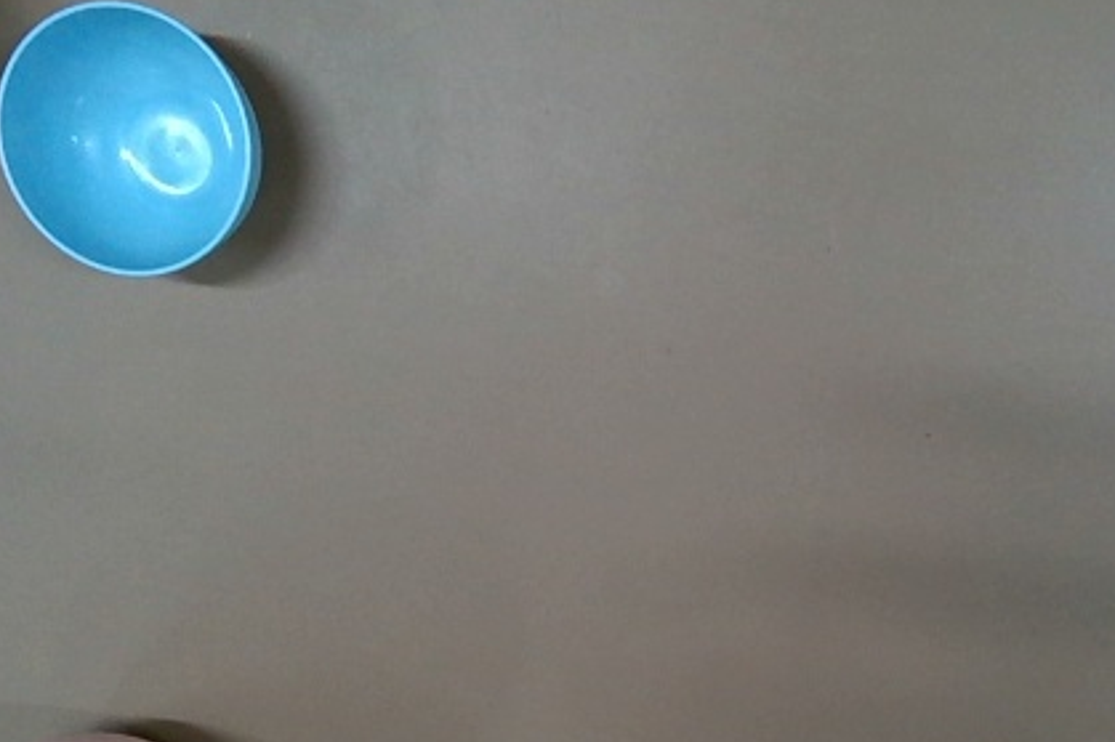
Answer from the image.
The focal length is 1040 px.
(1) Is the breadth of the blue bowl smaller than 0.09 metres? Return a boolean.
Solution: False
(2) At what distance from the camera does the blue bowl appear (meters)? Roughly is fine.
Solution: 0.57
